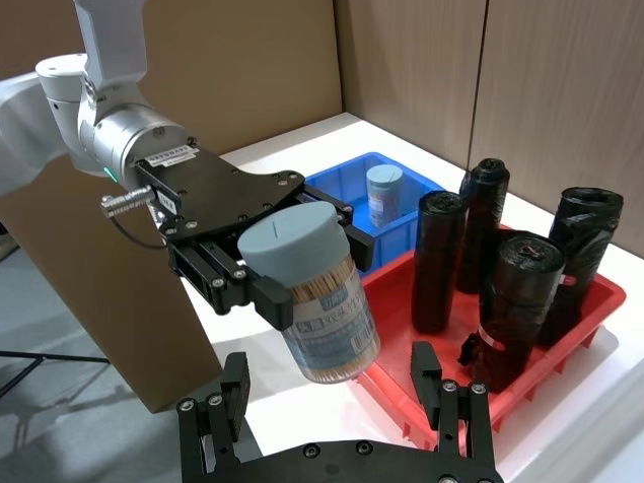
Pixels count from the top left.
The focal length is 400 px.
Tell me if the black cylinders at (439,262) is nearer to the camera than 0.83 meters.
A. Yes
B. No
A
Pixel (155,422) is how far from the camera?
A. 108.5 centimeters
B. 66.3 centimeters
A
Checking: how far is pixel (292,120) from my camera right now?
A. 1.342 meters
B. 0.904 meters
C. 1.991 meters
B
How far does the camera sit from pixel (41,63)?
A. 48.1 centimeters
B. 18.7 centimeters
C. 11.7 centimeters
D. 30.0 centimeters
D
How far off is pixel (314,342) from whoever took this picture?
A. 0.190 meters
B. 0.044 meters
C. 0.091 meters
A
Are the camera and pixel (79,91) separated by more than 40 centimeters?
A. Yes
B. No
B
